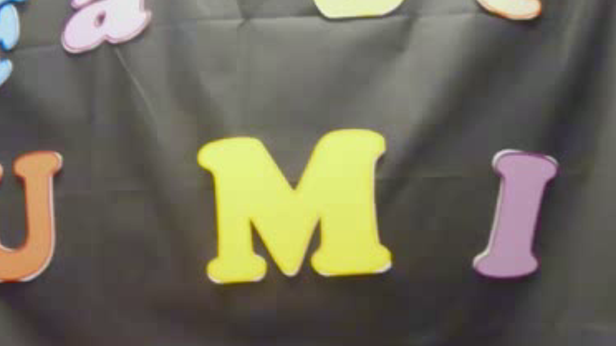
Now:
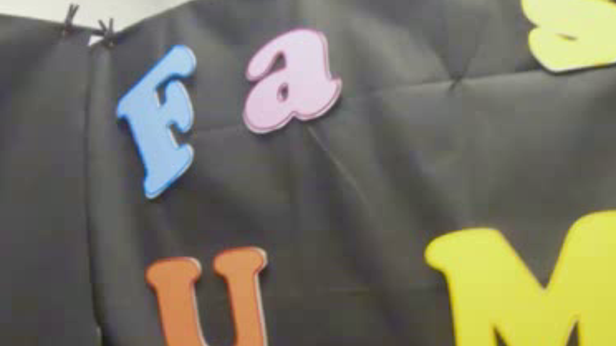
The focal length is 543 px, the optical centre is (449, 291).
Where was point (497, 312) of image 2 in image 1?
[254, 208]
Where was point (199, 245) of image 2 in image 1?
[3, 150]
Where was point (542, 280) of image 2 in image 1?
[292, 183]
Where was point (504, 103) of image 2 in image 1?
[281, 40]
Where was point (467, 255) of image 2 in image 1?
[232, 159]
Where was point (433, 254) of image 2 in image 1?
[203, 156]
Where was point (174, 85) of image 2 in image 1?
[8, 8]
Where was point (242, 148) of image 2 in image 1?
[55, 64]
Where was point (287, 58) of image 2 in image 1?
out of view
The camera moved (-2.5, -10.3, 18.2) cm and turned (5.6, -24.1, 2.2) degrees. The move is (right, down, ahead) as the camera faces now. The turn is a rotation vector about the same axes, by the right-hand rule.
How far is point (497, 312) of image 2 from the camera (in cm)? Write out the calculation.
Same point in image 1: (254, 208)
Lens distortion: too large to triangulate
Depth by eye ~ 84.6 cm
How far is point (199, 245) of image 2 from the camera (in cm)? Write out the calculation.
Same point in image 1: (3, 150)
Lens distortion: too large to triangulate
Depth by eye ~ 98.9 cm
